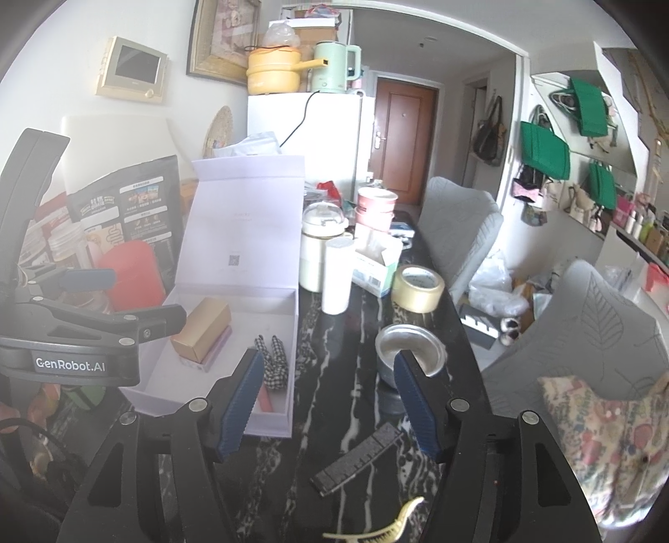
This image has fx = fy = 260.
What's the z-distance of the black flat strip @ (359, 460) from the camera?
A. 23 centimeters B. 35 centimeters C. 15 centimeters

A.

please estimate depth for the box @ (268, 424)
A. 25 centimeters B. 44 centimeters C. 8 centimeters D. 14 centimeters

A.

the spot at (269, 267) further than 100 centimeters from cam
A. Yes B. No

B.

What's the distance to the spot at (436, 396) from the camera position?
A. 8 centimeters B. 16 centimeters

A.

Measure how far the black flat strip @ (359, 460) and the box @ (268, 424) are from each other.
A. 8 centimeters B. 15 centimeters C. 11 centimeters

C.

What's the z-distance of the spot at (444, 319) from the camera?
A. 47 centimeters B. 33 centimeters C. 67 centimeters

A.

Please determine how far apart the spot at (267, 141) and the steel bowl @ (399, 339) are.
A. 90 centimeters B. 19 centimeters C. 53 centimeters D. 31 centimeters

C.

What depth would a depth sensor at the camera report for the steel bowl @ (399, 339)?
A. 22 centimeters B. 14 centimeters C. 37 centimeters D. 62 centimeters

C.

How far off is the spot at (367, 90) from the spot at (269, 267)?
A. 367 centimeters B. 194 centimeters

A.

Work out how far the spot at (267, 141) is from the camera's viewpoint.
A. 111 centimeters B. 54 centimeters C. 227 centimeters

B.

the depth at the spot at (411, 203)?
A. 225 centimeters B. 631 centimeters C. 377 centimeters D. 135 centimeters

C.

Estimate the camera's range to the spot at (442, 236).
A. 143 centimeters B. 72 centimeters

B.

